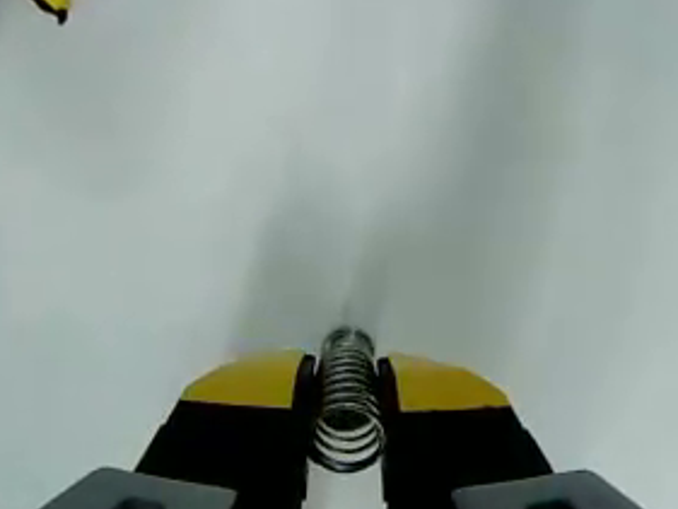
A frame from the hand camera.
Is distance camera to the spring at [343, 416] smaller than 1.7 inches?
No
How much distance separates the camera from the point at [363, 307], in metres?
About 0.165 metres.
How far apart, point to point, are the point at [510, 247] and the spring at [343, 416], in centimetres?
Around 8.9 centimetres.
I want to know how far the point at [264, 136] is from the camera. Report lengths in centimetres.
Close to 16.6 centimetres.
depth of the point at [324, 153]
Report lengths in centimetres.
Roughly 16.5 centimetres from the viewpoint.
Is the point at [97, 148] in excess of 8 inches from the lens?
No
